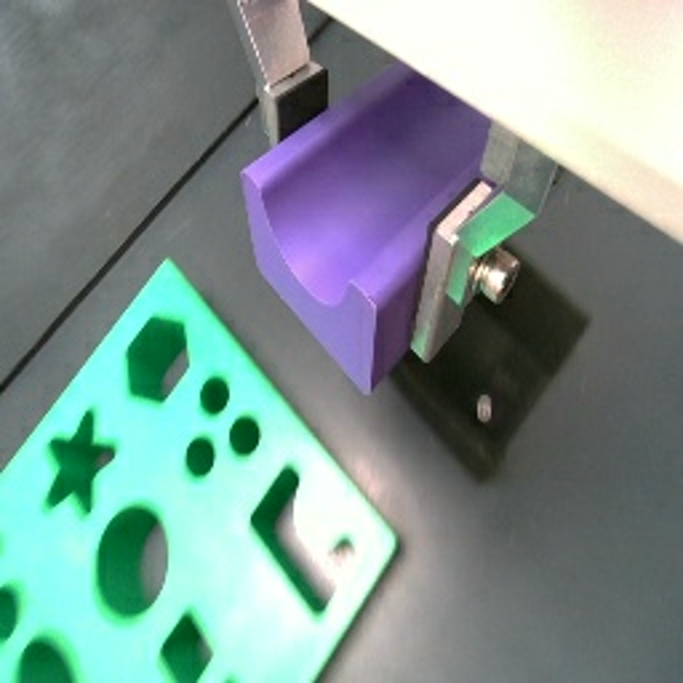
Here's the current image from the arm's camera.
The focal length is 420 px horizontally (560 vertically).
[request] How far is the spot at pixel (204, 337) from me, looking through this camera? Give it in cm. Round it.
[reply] 30 centimetres
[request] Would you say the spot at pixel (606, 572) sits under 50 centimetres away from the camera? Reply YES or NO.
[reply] YES
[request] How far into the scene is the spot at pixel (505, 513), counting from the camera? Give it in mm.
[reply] 278 millimetres
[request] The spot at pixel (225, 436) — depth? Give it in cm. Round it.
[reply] 27 centimetres
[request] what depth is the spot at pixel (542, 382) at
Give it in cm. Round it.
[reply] 29 centimetres
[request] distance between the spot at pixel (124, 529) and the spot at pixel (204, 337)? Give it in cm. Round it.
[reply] 11 centimetres
